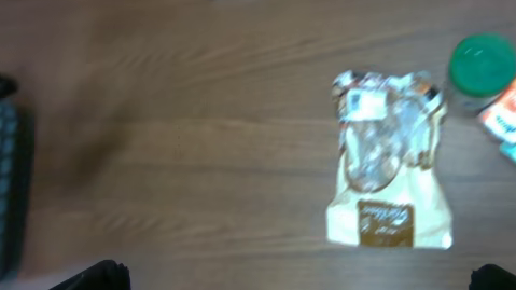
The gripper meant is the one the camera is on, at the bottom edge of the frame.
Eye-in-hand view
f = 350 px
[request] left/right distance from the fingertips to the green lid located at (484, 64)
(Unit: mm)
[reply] 181 mm right.
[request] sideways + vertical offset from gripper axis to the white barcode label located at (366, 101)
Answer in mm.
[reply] 73 mm right, 54 mm down.
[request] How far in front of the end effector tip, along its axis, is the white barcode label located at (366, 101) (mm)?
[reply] Approximately 358 mm.
